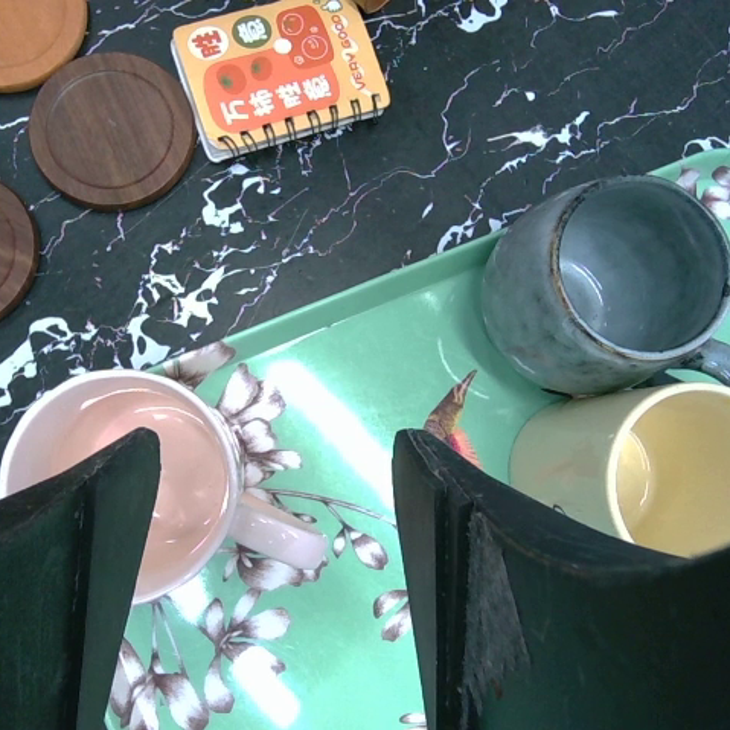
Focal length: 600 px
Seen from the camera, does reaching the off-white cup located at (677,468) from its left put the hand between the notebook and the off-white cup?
yes
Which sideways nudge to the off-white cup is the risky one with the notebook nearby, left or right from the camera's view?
left
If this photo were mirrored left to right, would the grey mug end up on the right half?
no
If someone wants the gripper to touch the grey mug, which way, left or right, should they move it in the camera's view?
right
